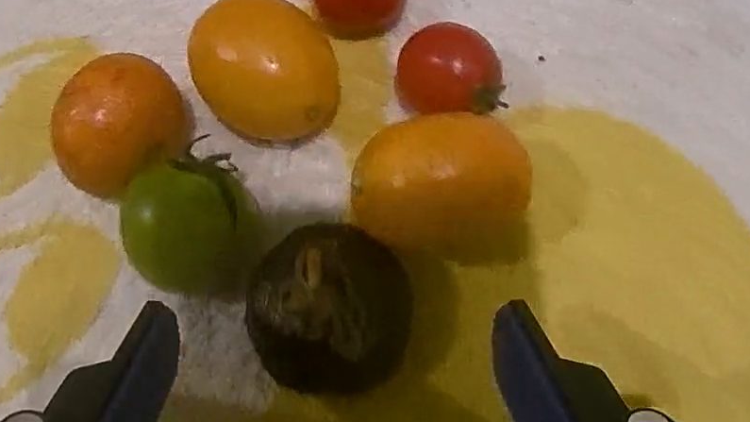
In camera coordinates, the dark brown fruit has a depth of 122 mm.
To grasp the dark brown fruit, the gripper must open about 38 mm.
